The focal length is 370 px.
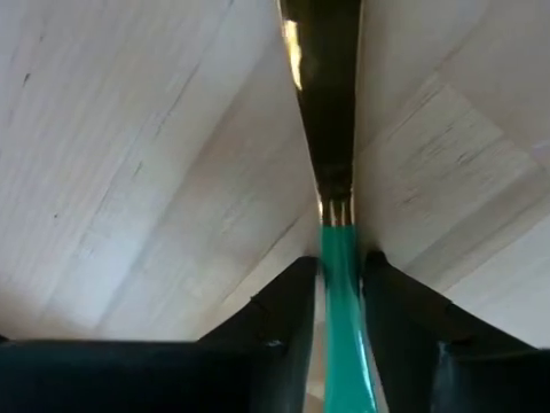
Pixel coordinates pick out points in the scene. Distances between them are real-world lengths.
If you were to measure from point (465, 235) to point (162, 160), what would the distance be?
0.078 m

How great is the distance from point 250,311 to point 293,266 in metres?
0.026

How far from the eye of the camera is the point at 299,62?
0.075m

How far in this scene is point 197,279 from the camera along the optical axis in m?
0.110

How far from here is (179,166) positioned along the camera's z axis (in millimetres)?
93

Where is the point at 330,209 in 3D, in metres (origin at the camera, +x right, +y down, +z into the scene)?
(0.013, 0.001, 0.089)

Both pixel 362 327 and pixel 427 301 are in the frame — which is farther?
pixel 362 327

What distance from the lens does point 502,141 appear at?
0.079 m

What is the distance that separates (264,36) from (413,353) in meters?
0.067

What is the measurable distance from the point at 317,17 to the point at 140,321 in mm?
104

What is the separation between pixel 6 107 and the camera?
9.2 centimetres

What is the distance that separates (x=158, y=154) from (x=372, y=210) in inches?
2.14

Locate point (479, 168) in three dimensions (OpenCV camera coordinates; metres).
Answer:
(0.047, -0.009, 0.082)

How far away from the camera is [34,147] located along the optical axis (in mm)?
97

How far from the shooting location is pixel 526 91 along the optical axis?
7.3 centimetres

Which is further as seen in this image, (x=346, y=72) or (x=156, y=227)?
(x=156, y=227)

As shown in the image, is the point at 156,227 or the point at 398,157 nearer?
the point at 398,157

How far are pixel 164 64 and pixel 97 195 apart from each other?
0.134 feet

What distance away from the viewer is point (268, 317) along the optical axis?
0.221 ft

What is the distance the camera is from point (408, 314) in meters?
0.067

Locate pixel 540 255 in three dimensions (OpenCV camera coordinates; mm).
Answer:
(67, 12, 90)
